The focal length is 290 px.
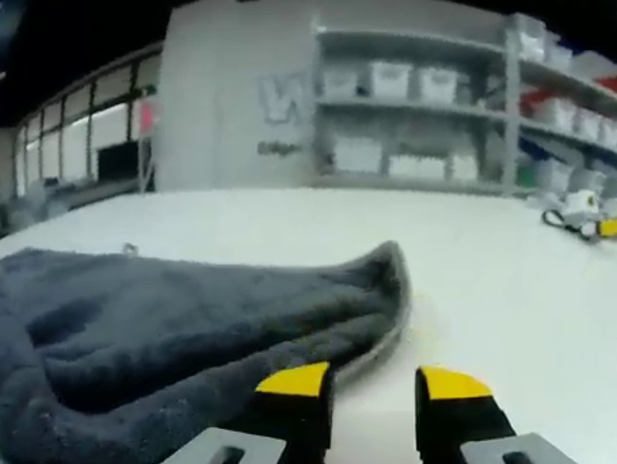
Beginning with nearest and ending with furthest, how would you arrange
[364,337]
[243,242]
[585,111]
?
[364,337] < [243,242] < [585,111]

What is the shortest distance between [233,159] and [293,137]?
2.009ft

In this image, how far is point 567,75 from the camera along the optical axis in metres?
1.41

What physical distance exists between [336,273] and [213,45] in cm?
300.3

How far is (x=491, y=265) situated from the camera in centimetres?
29.8

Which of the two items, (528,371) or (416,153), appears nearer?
(528,371)

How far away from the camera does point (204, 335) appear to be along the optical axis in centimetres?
14.6

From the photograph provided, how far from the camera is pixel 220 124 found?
2579 millimetres

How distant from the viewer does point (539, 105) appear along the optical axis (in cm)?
175.9

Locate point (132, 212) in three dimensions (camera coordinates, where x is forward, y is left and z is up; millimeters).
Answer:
(669, 478, 52)

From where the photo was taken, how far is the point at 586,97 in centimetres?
166.6

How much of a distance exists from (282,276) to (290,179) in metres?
2.48

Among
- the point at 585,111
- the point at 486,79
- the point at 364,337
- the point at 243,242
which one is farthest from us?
the point at 486,79

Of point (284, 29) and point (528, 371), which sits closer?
point (528, 371)

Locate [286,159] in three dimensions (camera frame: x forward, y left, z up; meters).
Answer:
(2.643, 0.216, 0.671)

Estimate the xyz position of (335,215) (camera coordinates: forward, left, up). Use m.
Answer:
(0.563, -0.053, 0.033)

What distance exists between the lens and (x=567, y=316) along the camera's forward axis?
0.564ft

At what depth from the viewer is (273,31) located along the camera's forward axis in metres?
2.31

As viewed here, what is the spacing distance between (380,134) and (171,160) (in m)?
2.06

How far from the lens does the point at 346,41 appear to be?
191.5cm

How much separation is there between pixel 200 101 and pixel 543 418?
3.04m

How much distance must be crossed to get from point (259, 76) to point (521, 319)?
9.264 ft

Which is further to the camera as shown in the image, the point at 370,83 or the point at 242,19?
the point at 242,19
